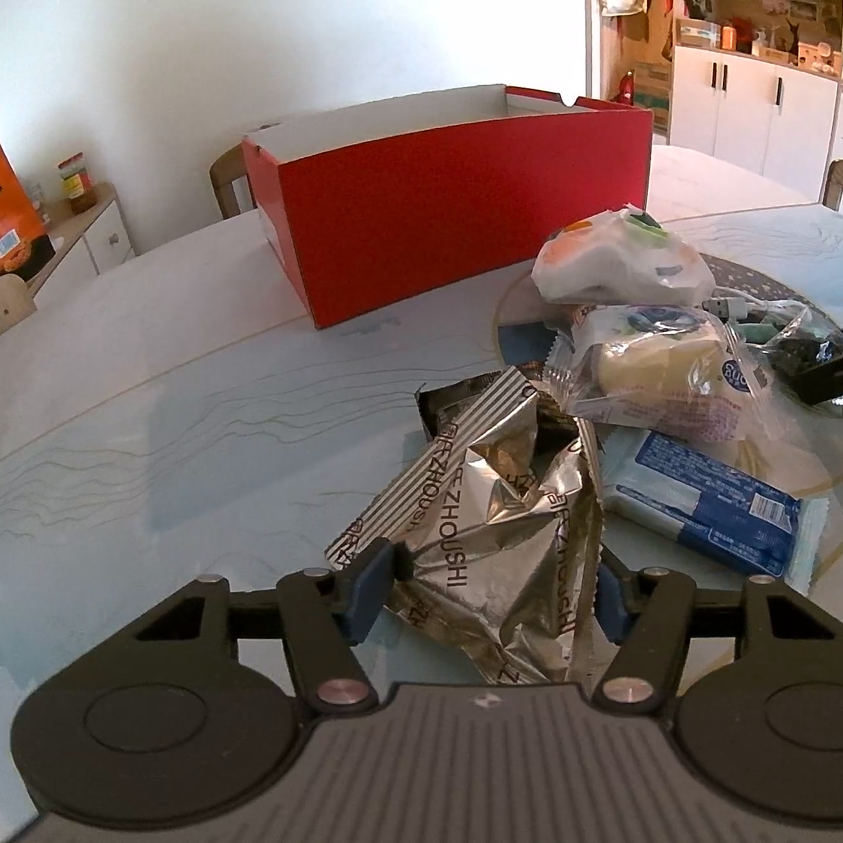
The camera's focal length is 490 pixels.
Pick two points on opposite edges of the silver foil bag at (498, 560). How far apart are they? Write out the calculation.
True size ≈ 7.9 cm
Opposite edges: (438, 639), (593, 436)
Size in pixels = √((593 − 438)² + (639 − 436)²) = 255 px
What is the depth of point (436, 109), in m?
0.400
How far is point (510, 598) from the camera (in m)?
0.125
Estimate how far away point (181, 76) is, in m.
0.681
